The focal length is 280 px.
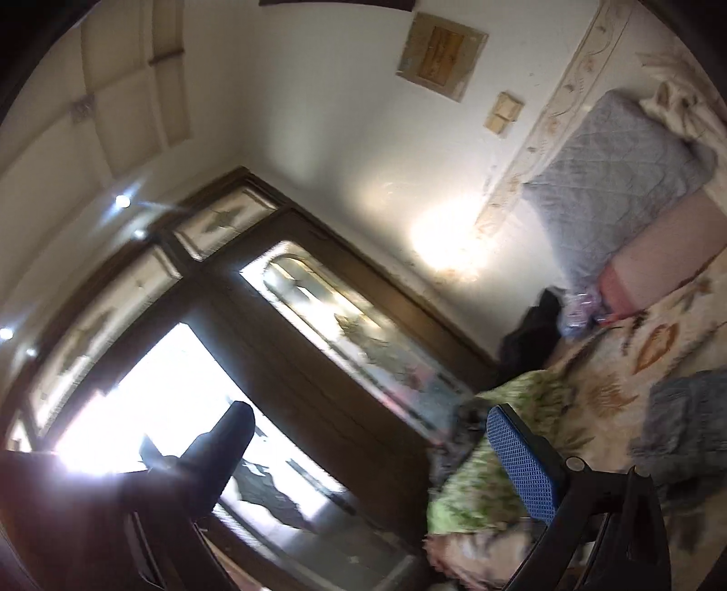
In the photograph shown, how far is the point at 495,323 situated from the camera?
54.04 inches

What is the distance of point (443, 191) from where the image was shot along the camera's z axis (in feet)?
3.667

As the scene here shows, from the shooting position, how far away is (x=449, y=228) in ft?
4.041

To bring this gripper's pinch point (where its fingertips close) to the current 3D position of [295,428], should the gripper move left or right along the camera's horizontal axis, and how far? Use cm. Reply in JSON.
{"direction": "left", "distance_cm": 32.3}

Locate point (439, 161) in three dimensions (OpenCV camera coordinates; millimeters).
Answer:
(304, -681, 1030)

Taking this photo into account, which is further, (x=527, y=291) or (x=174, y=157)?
(x=174, y=157)

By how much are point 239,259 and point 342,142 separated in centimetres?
89.1

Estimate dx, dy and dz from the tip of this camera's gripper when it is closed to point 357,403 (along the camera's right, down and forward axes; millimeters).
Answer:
(-48, 340, 1112)

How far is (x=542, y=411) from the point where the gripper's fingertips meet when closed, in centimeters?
72.9

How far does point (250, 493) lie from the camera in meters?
0.967

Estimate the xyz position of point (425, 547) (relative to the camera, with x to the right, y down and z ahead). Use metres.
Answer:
(0.182, 0.719, 0.656)

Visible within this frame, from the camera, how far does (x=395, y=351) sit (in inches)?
54.97

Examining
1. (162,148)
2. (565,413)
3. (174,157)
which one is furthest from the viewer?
(174,157)

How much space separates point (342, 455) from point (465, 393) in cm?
69.2

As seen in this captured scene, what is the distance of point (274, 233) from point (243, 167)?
943mm

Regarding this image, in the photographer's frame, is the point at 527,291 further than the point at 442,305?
No

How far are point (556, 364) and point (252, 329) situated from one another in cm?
132.3

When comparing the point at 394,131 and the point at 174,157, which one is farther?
the point at 174,157

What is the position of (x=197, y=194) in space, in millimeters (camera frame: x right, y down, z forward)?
(-1307, -967, 1686)

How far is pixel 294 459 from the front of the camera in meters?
1.076

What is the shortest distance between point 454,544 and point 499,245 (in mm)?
1142

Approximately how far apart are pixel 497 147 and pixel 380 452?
1352 mm

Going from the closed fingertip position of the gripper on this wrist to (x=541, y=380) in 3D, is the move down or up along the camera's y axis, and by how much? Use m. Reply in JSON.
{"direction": "down", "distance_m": 0.130}

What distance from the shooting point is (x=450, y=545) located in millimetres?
562

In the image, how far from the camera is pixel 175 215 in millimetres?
1600

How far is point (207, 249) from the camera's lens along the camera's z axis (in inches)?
59.56

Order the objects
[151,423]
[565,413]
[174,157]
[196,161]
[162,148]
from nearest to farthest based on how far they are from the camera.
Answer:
[565,413], [151,423], [162,148], [174,157], [196,161]
